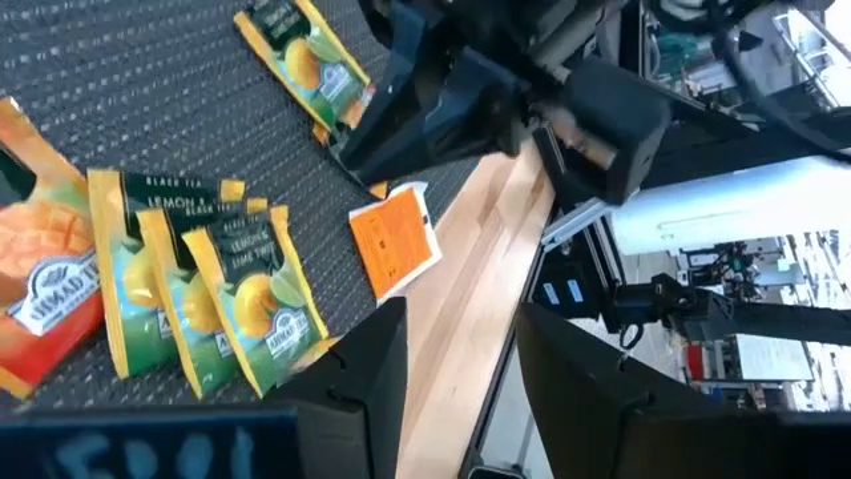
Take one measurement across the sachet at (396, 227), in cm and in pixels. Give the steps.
True span ≈ 6.1 cm
Edge pixels: (386, 198), (414, 279)
Span in the image = √((414 - 386)² + (279 - 198)²) = 86 px
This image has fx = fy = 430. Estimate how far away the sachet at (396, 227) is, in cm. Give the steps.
Depth = focal length × true span / span in the image = 430 × 6.1 / 86 = 30.5 cm
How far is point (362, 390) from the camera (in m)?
0.06
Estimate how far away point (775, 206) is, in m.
3.27
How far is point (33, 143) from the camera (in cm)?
14.8
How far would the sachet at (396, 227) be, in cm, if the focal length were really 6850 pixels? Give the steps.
Depth = focal length × true span / span in the image = 6850 × 6.1 / 86 = 485.9 cm
